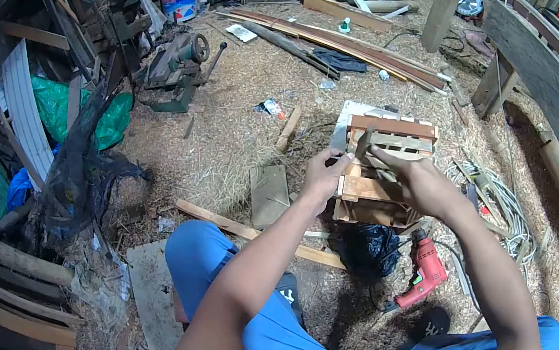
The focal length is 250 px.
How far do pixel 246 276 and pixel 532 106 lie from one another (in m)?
1.454

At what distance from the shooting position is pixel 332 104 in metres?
1.011

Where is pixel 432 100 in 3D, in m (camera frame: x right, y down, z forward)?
(0.677, -0.343, 0.947)

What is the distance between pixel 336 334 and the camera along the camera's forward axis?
616 mm

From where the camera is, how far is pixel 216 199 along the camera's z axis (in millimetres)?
837

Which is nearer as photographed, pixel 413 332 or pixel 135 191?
pixel 413 332

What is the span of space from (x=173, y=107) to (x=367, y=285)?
95.7 centimetres

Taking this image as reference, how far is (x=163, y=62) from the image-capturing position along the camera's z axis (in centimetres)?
89.9

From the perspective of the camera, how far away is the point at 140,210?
2.810ft

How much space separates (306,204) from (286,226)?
5.6cm

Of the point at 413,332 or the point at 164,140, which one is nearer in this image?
the point at 413,332

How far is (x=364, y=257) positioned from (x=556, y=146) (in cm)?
102.7

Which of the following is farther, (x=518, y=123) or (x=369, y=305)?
(x=518, y=123)

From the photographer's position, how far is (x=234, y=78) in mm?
1110

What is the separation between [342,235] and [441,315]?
1.429ft

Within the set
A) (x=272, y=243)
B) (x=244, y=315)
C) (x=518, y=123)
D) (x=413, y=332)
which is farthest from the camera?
(x=518, y=123)

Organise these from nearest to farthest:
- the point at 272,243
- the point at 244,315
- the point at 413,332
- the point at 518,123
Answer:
the point at 244,315
the point at 272,243
the point at 413,332
the point at 518,123

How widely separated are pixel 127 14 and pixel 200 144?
1.972 feet

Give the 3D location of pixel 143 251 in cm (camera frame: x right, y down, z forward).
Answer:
(-51.1, 27.5, 79.4)

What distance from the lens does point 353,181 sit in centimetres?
43.5

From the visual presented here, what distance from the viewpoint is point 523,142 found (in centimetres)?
69.9

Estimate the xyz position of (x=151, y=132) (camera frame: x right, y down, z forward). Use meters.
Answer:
(-0.552, -0.170, 0.962)

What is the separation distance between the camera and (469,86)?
919 millimetres
